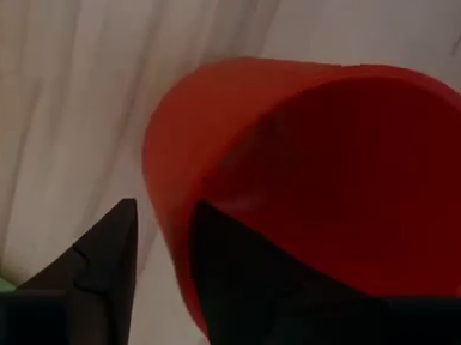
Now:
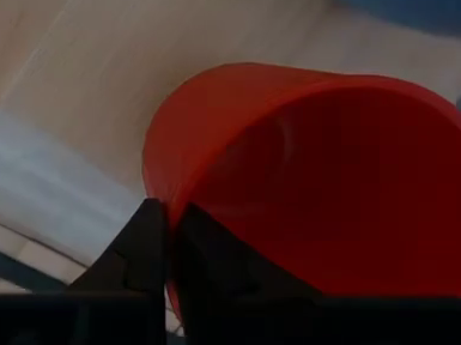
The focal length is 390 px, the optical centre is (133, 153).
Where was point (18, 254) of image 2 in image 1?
out of view
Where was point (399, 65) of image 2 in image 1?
out of view
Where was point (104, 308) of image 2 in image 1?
on the gripper
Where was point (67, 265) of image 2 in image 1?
out of view
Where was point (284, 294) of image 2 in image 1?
on the gripper
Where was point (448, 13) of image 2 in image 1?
out of view
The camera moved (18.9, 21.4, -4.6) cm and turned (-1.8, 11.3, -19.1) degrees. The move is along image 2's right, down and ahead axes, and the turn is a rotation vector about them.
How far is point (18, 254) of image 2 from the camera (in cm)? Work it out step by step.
In image 1: out of view, so can't triangulate
Estimated depth ≈ 19.6 cm
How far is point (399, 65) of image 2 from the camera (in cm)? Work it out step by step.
In image 1: out of view, so can't triangulate
Estimated depth ≈ 20.3 cm
